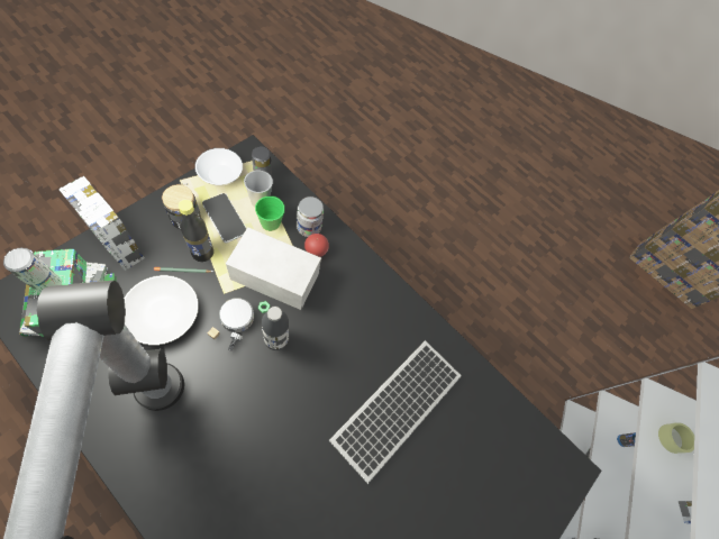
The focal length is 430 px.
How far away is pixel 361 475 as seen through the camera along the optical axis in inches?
39.55

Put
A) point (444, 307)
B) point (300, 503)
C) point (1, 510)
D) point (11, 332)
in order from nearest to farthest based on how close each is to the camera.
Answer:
point (300, 503) < point (11, 332) < point (1, 510) < point (444, 307)

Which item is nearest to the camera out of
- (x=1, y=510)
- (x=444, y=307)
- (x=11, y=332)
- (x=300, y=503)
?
(x=300, y=503)

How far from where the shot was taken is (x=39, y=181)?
2042mm

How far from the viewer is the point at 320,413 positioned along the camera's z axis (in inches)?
41.80

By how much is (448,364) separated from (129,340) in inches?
29.99

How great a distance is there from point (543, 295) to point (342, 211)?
1102mm

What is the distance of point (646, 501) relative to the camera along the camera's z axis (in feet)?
4.420

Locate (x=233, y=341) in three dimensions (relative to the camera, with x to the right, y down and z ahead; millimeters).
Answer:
(-317, 181, 1087)

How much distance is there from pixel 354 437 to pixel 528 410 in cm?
47.1

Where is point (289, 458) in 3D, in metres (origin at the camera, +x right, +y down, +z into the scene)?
(-0.163, 0.440, 1.008)

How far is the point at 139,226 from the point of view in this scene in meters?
1.204

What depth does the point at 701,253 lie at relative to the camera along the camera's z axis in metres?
2.070

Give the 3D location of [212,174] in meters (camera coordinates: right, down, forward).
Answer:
(-0.442, -0.286, 1.308)

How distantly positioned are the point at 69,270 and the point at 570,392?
1987mm

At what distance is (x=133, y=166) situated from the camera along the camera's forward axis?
215.2cm

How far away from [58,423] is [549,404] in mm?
1899

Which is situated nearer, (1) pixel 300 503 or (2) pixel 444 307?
(1) pixel 300 503

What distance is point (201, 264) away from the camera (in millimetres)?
1183

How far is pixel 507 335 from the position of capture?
2.061 m

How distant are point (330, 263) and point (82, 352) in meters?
0.718

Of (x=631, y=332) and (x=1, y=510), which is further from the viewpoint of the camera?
(x=631, y=332)

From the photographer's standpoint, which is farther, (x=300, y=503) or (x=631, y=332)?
(x=631, y=332)
